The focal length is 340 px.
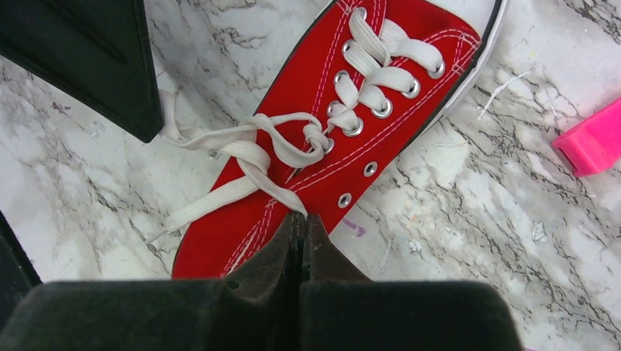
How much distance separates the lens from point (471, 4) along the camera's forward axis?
0.505 ft

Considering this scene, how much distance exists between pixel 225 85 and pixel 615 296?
0.839ft

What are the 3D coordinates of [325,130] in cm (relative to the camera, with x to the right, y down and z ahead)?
(0.7, -2.1, 15.6)

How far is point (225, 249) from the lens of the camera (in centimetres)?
16.2

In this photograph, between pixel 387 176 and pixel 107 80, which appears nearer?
pixel 107 80

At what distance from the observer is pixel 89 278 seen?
0.22 m

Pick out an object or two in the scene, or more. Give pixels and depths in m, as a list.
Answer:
- red canvas (399,138): 0.158 m

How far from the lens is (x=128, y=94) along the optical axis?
14.7cm

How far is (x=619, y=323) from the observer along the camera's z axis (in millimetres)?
176

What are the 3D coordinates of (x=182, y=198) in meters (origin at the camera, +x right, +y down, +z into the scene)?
(-0.082, 0.014, 0.218)

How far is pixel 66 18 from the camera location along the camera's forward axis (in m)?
0.12

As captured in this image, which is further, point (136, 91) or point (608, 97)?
point (608, 97)

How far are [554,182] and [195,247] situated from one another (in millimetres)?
198

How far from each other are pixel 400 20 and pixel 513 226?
12.9cm

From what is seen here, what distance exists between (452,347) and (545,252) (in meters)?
0.20

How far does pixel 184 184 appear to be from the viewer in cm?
21.8

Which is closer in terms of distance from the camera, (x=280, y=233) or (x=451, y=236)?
(x=280, y=233)

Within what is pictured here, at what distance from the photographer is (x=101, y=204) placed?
22.6 cm
